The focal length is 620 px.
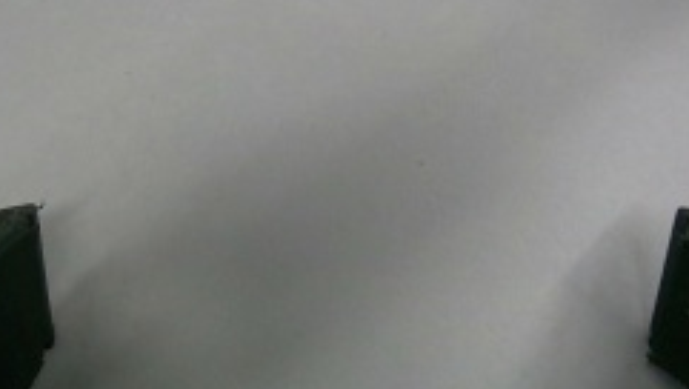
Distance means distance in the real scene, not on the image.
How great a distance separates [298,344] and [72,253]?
0.041 metres

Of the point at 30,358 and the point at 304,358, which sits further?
the point at 304,358

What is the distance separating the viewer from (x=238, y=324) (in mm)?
105

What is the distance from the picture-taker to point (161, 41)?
126 mm

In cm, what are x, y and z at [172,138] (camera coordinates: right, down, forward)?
(-3.3, -1.1, 11.8)

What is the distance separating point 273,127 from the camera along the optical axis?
4.73 inches

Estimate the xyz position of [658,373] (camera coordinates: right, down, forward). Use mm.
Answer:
(45, 26, 93)

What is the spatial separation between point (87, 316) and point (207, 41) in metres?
0.061

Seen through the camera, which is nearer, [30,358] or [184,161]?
[30,358]

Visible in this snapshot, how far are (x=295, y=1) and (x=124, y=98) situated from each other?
4.2 centimetres

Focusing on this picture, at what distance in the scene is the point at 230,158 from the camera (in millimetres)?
117

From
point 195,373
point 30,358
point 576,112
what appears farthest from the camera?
point 576,112

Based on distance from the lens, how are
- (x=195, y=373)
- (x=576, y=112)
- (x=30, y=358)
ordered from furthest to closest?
(x=576, y=112), (x=195, y=373), (x=30, y=358)

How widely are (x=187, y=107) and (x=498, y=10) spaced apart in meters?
0.069

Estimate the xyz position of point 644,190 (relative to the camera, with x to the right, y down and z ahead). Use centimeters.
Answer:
(5.6, -0.1, 12.0)

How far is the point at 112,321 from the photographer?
99mm

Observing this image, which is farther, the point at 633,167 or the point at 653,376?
the point at 633,167

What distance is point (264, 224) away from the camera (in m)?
0.112

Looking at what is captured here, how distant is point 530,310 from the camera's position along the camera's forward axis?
0.360 feet

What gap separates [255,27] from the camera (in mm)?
129

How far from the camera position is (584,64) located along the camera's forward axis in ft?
0.427

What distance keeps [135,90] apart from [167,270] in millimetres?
38

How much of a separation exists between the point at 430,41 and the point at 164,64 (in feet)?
0.180
